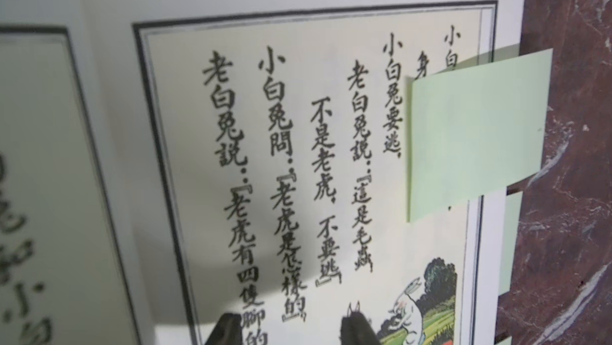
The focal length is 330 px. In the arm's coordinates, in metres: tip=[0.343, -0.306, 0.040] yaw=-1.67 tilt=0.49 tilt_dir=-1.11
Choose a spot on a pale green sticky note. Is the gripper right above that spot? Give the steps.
Pale green sticky note: at (478, 109)
Where the gripper would land: (267, 286)
Offset right in the image ≈ 0.088 m
Offset up in the image ≈ 0.051 m
Image right, in the arm's axes = (cos(yaw), sin(yaw)) = (cos(-1.67), sin(-1.67)) = (-0.099, -0.995)
Image up, in the arm's axes = (-sin(yaw), cos(yaw)) = (0.995, -0.099)
Move = offset right × image right + offset up × image up = 0.088 × (-0.099, -0.995) + 0.051 × (0.995, -0.099) = (0.042, -0.093) m
New position = tip + move = (0.343, -0.306) + (0.042, -0.093) = (0.385, -0.399) m
Distance to move = √(0.042² + (-0.093)²) = 0.102 m
Lined up (within 0.02 m)? 0.102 ≥ 0.02, so no
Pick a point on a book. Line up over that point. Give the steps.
Book: at (114, 140)
Where the gripper would land: (267, 286)
Offset right in the image ≈ -0.040 m
Offset up in the image ≈ 0.051 m
Image right, in the arm's axes = (cos(yaw), sin(yaw)) = (cos(-1.67), sin(-1.67)) = (-0.099, -0.995)
Image up, in the arm's axes = (-sin(yaw), cos(yaw)) = (0.995, -0.099)
Move = offset right × image right + offset up × image up = -0.040 × (-0.099, -0.995) + 0.051 × (0.995, -0.099) = (0.055, 0.035) m
New position = tip + move = (0.343, -0.306) + (0.055, 0.035) = (0.398, -0.271) m
Distance to move = √(0.055² + 0.035²) = 0.065 m
Lined up already (within 0.02 m)? 0.065 ≥ 0.02, so no
